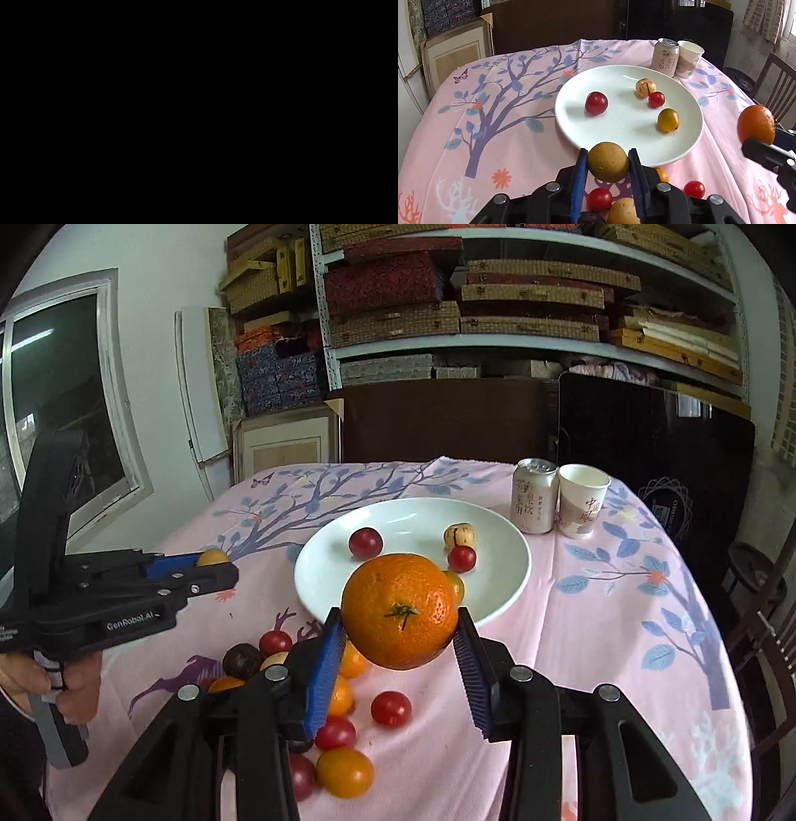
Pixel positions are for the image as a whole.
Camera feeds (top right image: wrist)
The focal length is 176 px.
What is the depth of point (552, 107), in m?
0.321
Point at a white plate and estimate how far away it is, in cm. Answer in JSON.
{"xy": [692, 128], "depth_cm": 26.4}
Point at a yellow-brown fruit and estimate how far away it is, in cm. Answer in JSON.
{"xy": [608, 162], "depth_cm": 10.4}
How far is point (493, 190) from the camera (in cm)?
18.7
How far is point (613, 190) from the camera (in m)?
0.210
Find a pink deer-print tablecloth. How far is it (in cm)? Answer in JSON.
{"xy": [516, 106], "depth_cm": 31.3}
